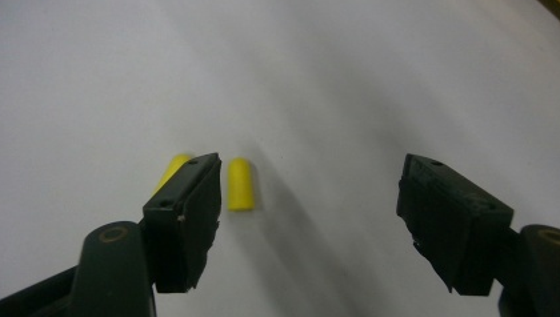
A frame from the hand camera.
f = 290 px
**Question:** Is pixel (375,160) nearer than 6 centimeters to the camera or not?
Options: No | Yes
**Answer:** No

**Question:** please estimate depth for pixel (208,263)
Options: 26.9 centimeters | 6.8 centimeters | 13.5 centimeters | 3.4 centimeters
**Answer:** 13.5 centimeters

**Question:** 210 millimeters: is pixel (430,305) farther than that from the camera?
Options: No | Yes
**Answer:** No

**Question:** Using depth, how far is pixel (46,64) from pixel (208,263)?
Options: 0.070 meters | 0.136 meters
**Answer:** 0.136 meters

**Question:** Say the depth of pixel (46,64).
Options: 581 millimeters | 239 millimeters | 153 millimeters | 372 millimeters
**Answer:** 153 millimeters

